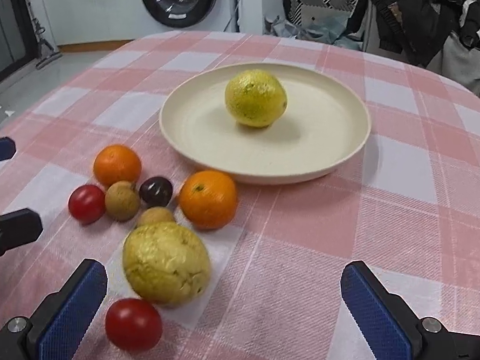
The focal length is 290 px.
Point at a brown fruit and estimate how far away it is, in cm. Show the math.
Location: (121, 198)
Edges: (122, 181), (122, 221)
Size in pixels = 221 - 181 = 40 px
Physical size ≈ 2.9 cm
Distance from the camera = focal length × physical size / size in pixels = 290 × 2.9 / 40 = 21.0 cm
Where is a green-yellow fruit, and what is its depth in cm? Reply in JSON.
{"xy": [256, 97], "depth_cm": 23.5}
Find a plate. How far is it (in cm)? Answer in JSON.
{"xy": [323, 129], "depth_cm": 26.0}
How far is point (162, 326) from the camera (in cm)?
13.7
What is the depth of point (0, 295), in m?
0.159
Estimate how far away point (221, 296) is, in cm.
16.2
